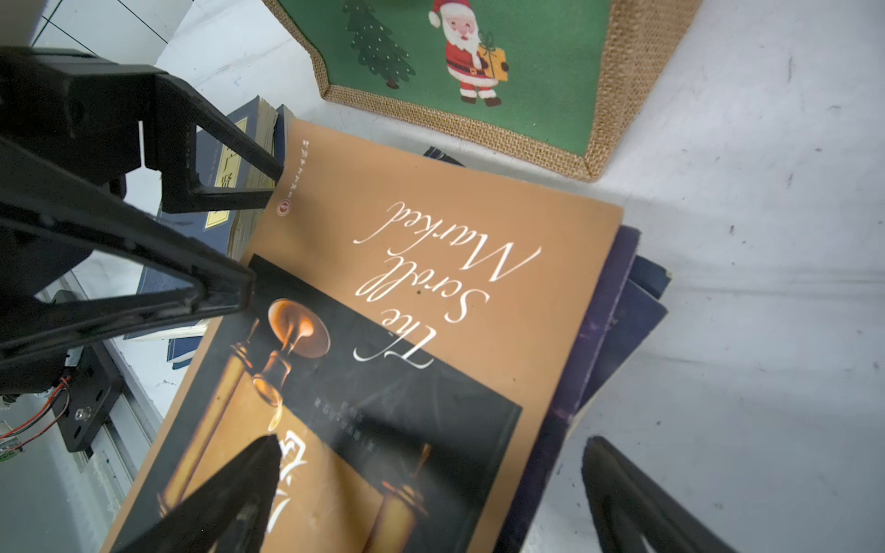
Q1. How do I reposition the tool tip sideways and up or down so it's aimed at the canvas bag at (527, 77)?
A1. 0.050 m right; 0.102 m up

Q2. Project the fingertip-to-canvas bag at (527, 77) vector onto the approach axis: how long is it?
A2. about 0.127 m

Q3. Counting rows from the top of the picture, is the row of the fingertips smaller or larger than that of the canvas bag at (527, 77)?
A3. larger

